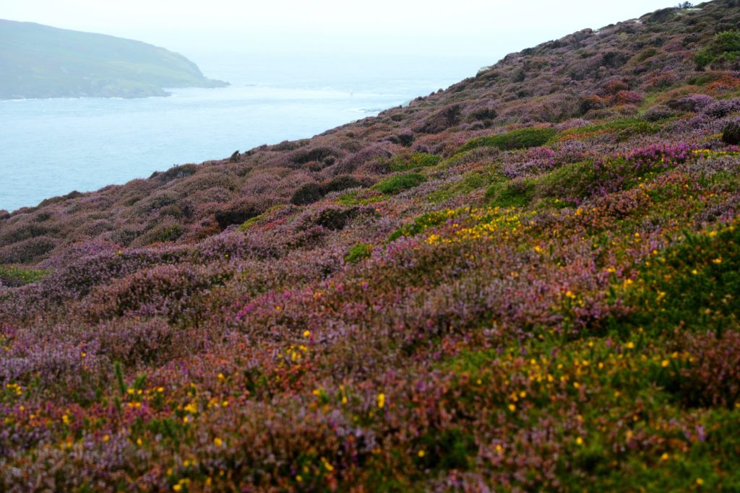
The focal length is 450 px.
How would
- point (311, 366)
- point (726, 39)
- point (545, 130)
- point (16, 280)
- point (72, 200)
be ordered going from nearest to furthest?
point (311, 366) < point (16, 280) < point (545, 130) < point (726, 39) < point (72, 200)

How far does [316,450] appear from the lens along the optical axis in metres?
3.80

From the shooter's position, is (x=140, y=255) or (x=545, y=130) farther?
(x=545, y=130)

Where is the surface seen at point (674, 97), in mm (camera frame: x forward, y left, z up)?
(21812, -14639, 7189)

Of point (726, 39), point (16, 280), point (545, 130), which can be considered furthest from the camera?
point (726, 39)

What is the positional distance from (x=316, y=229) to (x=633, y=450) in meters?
10.4

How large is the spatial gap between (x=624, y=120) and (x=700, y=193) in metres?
12.7

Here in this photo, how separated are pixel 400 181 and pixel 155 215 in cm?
1470

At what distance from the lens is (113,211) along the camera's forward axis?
97.2ft

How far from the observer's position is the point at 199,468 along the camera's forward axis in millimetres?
3781

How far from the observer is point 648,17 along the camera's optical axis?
184 feet

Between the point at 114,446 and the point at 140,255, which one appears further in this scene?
the point at 140,255

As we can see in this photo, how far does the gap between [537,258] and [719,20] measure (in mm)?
44314

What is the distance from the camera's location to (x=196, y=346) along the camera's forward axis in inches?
278

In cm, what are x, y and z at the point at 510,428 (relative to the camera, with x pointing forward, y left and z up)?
(389, -120, -156)

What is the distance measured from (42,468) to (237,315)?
402 centimetres

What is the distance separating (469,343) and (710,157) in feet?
26.8

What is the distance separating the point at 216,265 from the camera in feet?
36.7

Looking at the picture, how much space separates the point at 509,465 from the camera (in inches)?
138

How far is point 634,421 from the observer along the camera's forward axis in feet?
12.3

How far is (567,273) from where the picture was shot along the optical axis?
627 centimetres

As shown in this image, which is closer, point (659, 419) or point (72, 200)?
point (659, 419)

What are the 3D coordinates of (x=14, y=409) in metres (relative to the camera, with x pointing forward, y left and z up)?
(5.09, 3.99, -1.83)
